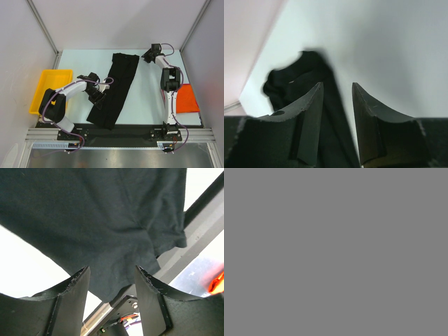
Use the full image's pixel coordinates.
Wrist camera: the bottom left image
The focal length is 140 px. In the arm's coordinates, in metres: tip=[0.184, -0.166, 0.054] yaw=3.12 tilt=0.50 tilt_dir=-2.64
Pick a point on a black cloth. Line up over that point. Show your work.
Black cloth: at (105, 220)
Spot straight below the gripper: (96, 247)
Error right in the image ≈ 0.014 m
Error up in the image ≈ 0.035 m
Image right, in the arm's axes = (cos(yaw), sin(yaw)) = (cos(3.12), sin(3.12)) = (-1.000, 0.022)
Image up, in the arm's axes = (-sin(yaw), cos(yaw)) = (-0.022, -1.000)
Move = error right * image right + error up * image up = 0.014 * (-1.000, 0.022) + 0.035 * (-0.022, -1.000) = (-0.015, -0.035) m
New position = tip + move = (0.184, -0.166) + (-0.015, -0.035) = (0.169, -0.201) m
Distance to move = sqrt((-0.015)^2 + (-0.035)^2) = 0.038 m
Lined up already (within 0.02 m)? 0.038 >= 0.02, so no
